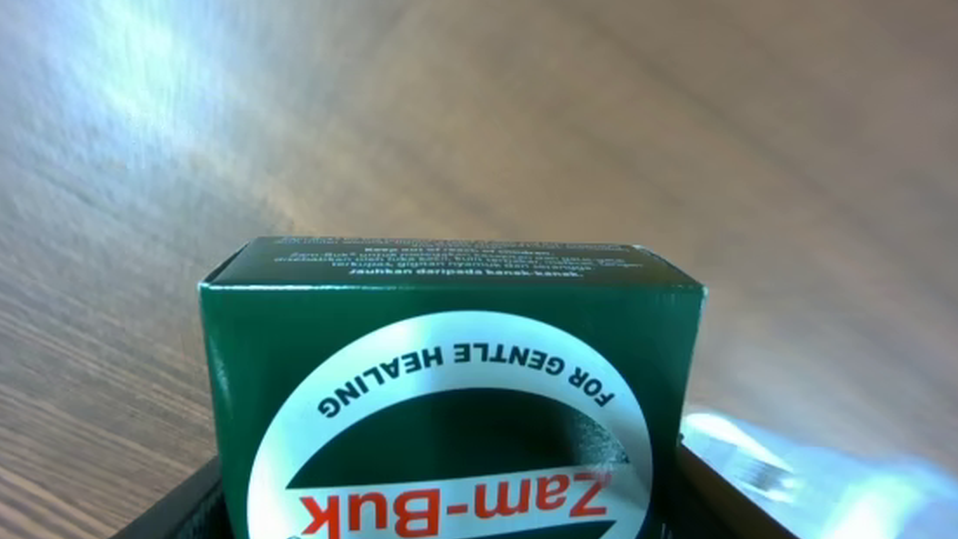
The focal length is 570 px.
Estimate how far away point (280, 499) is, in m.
0.069
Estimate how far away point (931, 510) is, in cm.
28.8
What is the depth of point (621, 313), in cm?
7.2
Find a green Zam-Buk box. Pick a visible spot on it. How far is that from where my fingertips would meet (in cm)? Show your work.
Where the fingertips would meet: pixel (456, 460), depth ~ 9.5 cm
Green Zam-Buk box: pixel (449, 374), depth ~ 6.9 cm
Forward = object depth - fingertip depth = 6.9 - 9.5 = -2.6 cm
Right of the fingertips ~ -0.1 cm
Down from the fingertips ~ -2.0 cm
Straight-line distance = sqrt(forward**2 + right**2 + down**2) = sqrt((-2.6)**2 + (-0.1)**2 + (-2.0)**2) = 3.3 cm
